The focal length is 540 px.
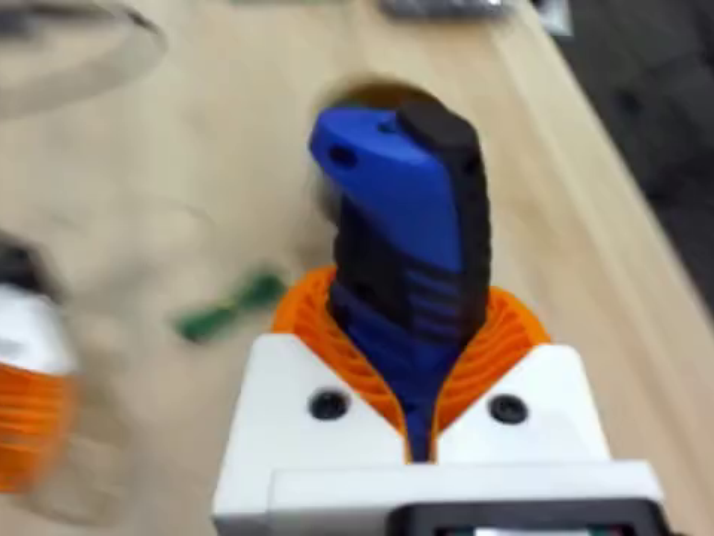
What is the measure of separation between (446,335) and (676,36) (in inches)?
112.54

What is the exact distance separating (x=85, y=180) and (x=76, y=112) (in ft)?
0.30

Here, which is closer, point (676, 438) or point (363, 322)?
point (363, 322)

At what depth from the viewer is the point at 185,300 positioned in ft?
1.68

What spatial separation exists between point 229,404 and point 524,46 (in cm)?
59.5

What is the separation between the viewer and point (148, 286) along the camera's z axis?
51.4 centimetres

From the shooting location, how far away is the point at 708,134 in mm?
2102

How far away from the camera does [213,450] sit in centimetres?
45.1

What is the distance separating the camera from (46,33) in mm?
641

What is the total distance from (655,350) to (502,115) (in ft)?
1.07

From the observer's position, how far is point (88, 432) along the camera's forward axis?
17.78 inches

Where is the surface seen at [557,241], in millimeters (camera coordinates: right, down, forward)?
(221, -29, 584)

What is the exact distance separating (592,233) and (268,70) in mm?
425

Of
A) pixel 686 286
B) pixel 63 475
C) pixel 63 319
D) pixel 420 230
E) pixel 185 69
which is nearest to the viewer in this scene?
pixel 420 230

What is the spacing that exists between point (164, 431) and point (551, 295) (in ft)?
1.26

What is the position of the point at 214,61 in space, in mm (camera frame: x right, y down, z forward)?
(-167, -244, 656)

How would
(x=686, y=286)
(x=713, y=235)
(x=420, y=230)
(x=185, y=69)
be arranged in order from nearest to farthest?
(x=420, y=230), (x=686, y=286), (x=185, y=69), (x=713, y=235)

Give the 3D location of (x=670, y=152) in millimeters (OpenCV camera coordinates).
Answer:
(1232, -455, 2041)

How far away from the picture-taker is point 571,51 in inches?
88.88

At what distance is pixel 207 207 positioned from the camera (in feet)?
1.84

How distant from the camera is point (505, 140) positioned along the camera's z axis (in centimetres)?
64.4

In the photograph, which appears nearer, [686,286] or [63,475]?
[63,475]

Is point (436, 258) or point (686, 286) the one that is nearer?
point (436, 258)
